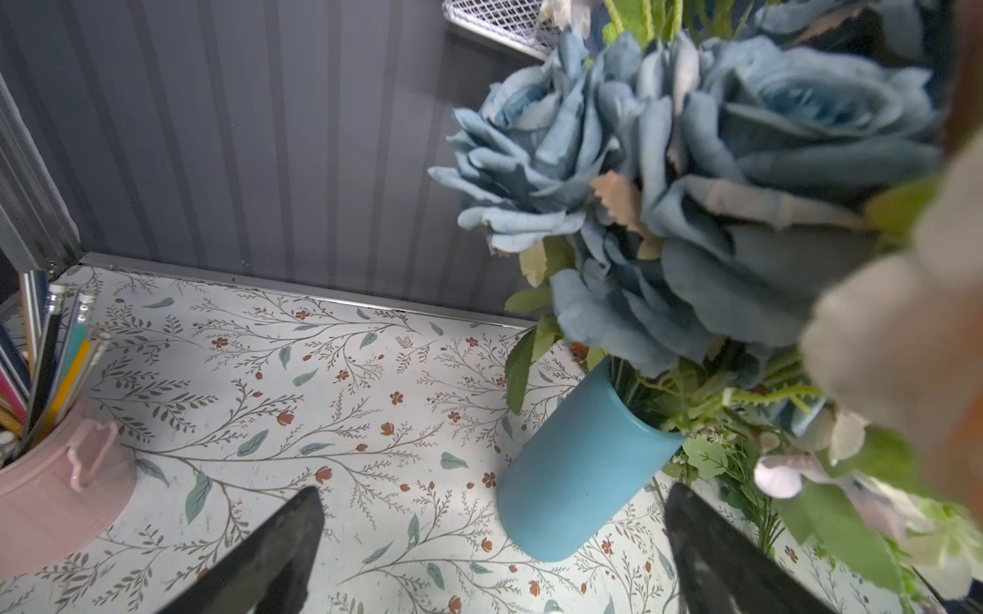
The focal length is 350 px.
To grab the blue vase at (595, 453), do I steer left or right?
right
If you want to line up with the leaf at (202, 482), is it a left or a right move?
left
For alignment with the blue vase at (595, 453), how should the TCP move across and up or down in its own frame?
right 0.08m, down 0.11m
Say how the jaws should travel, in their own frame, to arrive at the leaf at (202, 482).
left 0.26m, down 0.18m, forward 0.15m
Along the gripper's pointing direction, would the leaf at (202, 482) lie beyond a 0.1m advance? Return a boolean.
true
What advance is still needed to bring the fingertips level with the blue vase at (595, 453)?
0.11m
